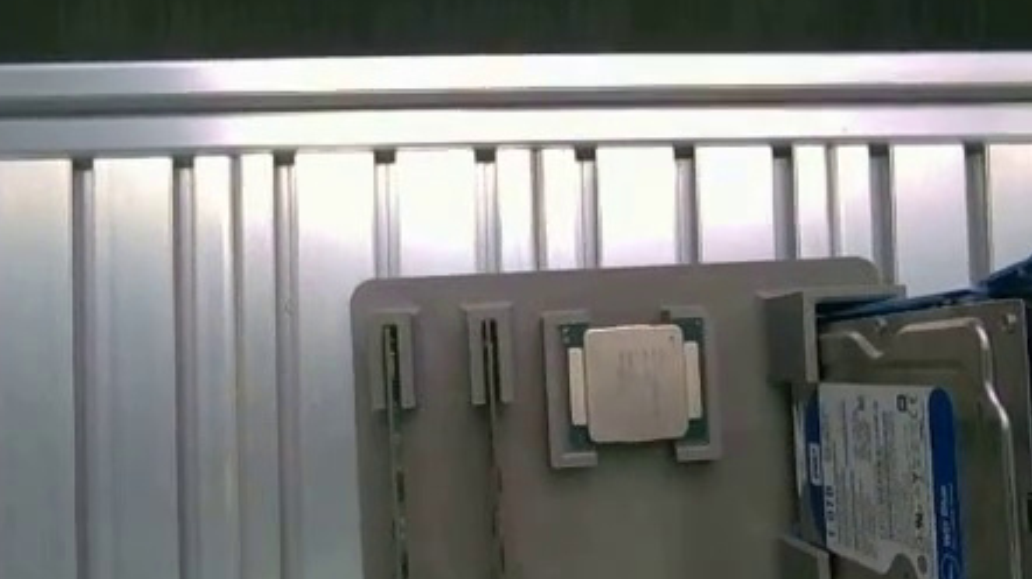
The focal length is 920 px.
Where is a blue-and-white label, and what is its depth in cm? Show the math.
Position in the image: (876, 442)
Edges: (875, 385), (887, 569)
Apparent size = √((887 − 875)² + (569 − 385)²) = 184 px
Physical size ≈ 5.6 cm
Depth = focal length × physical size ÷ apparent size = 920 × 5.6 ÷ 184 = 28.0 cm
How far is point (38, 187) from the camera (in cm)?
36.1
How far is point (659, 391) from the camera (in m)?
0.34
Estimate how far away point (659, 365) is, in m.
0.34
